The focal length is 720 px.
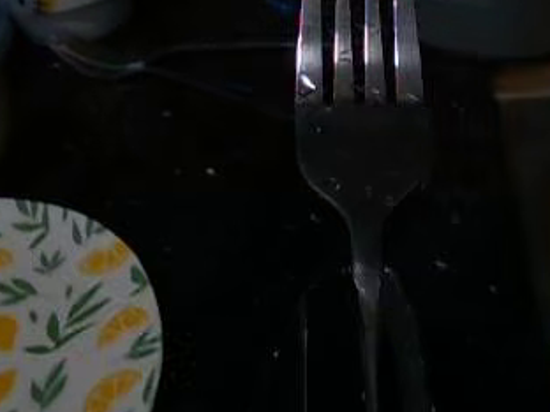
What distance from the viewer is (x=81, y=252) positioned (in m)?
0.27

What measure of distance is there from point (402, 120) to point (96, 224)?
0.18 meters

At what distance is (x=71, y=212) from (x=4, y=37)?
16.3 centimetres

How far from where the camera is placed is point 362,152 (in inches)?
4.42

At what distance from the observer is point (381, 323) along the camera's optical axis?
0.09 meters

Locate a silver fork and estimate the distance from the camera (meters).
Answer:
(356, 104), 0.115 meters

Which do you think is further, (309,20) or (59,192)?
(59,192)

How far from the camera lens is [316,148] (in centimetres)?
11.2

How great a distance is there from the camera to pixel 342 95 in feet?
0.38

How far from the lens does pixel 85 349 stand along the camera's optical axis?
23.7 cm

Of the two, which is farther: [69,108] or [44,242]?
[69,108]

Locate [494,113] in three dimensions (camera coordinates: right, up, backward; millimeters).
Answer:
(97, 42, -313)

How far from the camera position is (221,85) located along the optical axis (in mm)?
360

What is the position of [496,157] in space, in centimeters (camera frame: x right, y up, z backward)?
(9.1, 2.1, -29.0)

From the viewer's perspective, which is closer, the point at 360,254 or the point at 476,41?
the point at 360,254

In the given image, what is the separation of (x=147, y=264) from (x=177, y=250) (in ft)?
0.04

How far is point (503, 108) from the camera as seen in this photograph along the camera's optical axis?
338mm

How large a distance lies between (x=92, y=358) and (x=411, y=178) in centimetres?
15.5
